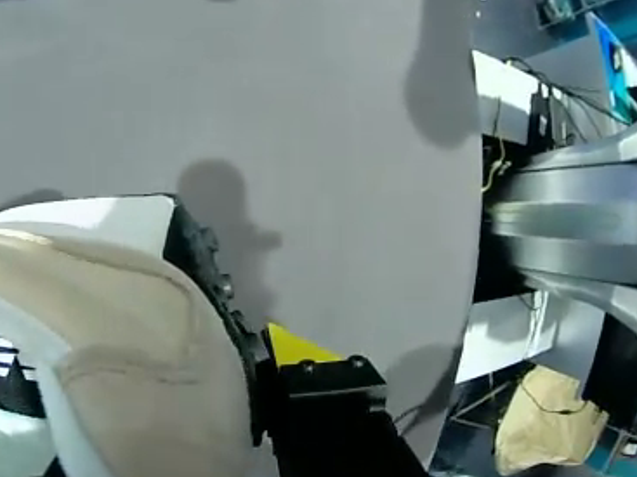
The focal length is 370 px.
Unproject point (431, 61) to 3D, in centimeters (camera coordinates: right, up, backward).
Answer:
(17.1, 24.4, -46.6)

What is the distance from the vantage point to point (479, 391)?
1582 mm

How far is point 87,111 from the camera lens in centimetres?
30.9

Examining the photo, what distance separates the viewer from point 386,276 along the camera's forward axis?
0.46 metres

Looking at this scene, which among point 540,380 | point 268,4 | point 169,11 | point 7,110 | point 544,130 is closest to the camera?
point 7,110

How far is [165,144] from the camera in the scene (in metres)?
0.35

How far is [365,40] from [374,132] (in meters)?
0.12

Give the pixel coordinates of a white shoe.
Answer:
(108,333)

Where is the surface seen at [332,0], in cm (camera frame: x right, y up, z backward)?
(3.0, 30.1, -40.2)

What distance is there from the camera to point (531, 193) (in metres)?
0.74

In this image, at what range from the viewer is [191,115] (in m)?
0.35

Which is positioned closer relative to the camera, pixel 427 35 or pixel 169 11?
pixel 169 11

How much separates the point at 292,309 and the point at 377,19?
1.275 feet

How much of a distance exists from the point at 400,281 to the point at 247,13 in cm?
38.2

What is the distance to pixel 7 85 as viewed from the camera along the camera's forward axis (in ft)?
0.87

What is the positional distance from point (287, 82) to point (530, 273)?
2.431ft

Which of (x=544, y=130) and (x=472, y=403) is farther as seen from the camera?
(x=472, y=403)

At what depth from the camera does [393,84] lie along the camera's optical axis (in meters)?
0.44
